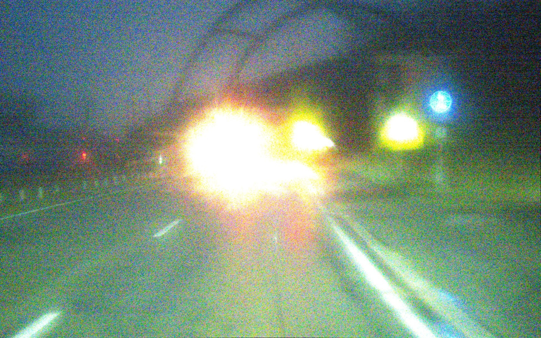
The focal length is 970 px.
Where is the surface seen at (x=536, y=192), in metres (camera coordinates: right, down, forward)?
(6.47, 0.65, 23.31)

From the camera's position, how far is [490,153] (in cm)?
2781

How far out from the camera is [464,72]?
1097 inches

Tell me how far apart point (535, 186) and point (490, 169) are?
6.11 meters

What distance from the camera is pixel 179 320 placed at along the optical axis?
917 centimetres

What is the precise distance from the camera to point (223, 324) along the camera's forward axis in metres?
9.05

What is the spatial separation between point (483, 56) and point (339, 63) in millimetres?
9086

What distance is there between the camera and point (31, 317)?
940cm

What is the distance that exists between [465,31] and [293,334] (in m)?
20.8

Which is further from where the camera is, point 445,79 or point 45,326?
point 445,79

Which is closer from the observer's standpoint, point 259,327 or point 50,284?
point 259,327

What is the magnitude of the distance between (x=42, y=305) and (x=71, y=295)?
104 cm

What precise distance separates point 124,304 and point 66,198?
2052cm

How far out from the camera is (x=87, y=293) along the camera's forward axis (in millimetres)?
11082

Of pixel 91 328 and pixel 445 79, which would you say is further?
pixel 445 79

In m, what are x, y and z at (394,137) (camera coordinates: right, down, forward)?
(4.69, -1.03, 36.03)

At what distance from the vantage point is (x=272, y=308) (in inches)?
384

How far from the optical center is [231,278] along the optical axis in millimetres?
12079

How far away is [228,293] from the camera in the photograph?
11.3 meters

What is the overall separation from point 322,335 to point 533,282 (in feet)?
12.3

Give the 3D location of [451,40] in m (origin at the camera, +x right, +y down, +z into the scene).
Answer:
(5.29, -3.59, 27.87)

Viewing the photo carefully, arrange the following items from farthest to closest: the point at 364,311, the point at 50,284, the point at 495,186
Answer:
the point at 495,186 → the point at 50,284 → the point at 364,311

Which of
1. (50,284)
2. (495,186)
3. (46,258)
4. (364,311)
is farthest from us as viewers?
(495,186)
